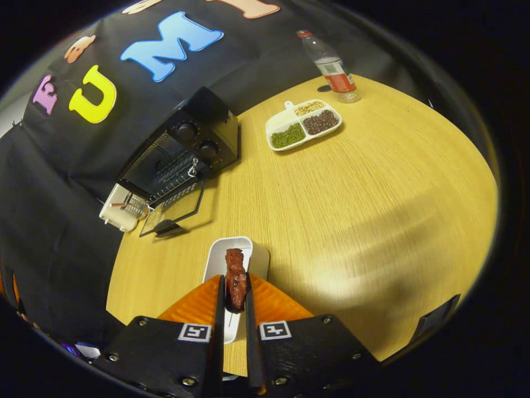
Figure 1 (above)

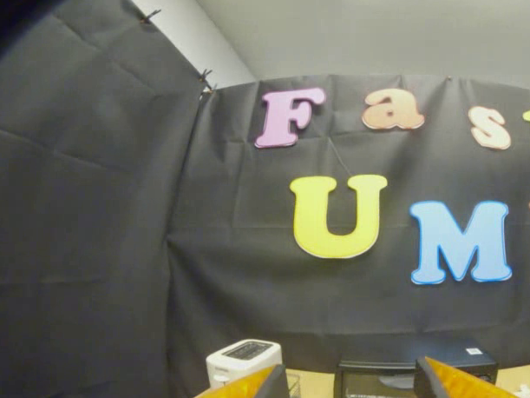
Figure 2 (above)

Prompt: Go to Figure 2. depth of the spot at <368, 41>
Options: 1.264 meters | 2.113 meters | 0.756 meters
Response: 2.113 meters

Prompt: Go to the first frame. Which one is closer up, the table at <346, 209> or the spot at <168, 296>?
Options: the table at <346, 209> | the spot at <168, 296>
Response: the table at <346, 209>

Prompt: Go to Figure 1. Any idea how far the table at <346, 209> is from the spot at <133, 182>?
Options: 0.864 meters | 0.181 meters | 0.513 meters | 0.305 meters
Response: 0.513 meters

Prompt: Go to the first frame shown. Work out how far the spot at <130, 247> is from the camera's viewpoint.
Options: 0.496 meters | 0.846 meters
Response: 0.496 meters

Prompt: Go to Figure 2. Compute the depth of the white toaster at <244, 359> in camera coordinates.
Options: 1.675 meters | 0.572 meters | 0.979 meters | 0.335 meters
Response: 0.572 meters

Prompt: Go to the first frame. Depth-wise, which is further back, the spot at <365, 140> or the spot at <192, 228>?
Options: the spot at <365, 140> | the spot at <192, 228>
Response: the spot at <192, 228>

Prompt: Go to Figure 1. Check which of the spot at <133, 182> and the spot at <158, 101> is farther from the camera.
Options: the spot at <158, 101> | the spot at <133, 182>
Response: the spot at <158, 101>

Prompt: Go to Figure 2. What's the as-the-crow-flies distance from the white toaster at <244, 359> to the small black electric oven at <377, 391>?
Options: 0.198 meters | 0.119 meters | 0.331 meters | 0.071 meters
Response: 0.331 meters

